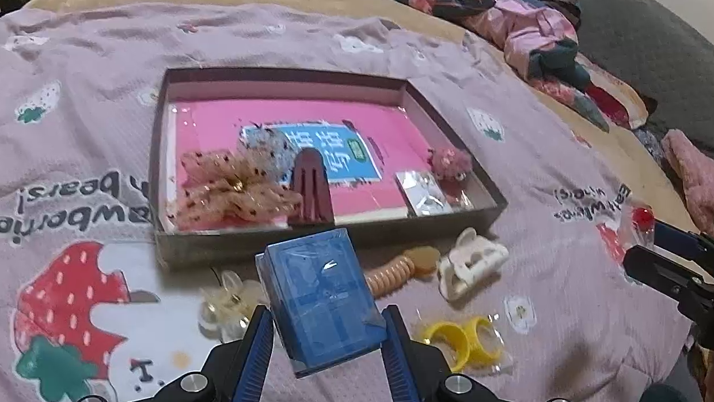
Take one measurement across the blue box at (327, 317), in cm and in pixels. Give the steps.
Real size ≈ 4.2 cm
Edges: (299, 238), (344, 362)
Apparent size = √((344 - 299)² + (362 - 238)²) = 132 px
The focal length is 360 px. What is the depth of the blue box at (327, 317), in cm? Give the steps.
Distance from the camera = focal length · real size / apparent size = 360 · 4.2 / 132 = 11.5 cm
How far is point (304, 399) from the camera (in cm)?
18.9
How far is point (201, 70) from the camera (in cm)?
33.8
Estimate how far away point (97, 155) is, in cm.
26.0
